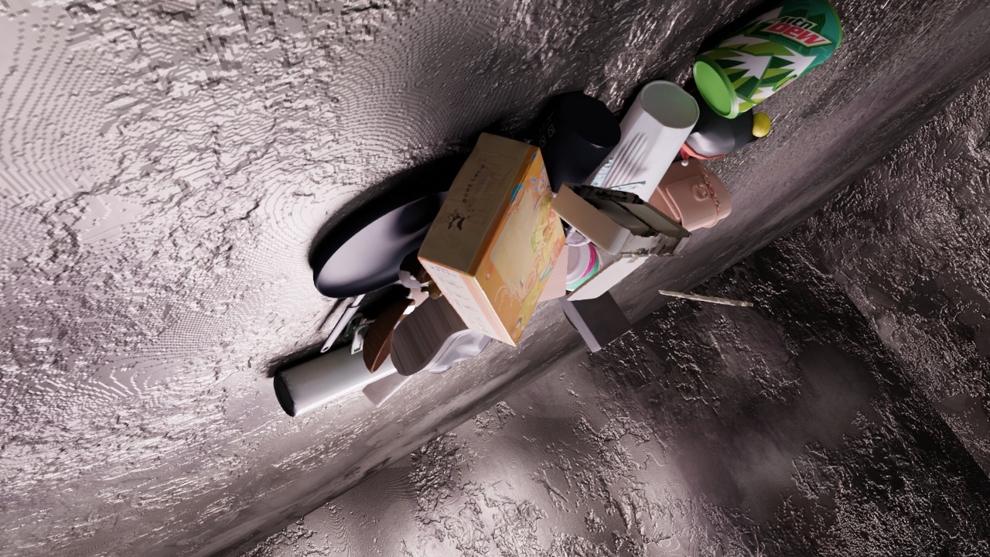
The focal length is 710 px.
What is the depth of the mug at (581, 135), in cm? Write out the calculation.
Edges: (615, 117), (552, 190)
Real size parallel to the image plane ≈ 10.2 cm
Size in pixels = √((615 − 552)² + (190 − 117)²) = 96 px
Depth = focal length × real size / size in pixels = 710 × 10.2 / 96 = 75.4 cm
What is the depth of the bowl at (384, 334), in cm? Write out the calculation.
Edges: (408, 298), (369, 371)
Real size parallel to the image plane ≈ 11.5 cm
Size in pixels = √((408 − 369)² + (371 − 298)²) = 83 px
Depth = focal length × real size / size in pixels = 710 × 11.5 / 83 = 98.4 cm
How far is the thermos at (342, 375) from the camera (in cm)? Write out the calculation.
Edges: (279, 403), (388, 356)
Real size parallel to the image plane ≈ 17.5 cm
Size in pixels = √((388 − 279)² + (403 − 356)²) = 119 px
Depth = focal length × real size / size in pixels = 710 × 17.5 / 119 = 104.4 cm
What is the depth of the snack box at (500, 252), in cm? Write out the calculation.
Edges: (539, 148), (458, 315)
Real size parallel to the image plane ≈ 19.2 cm
Size in pixels = √((539 − 458)² + (315 − 148)²) = 186 px
Depth = focal length × real size / size in pixels = 710 × 19.2 / 186 = 73.3 cm
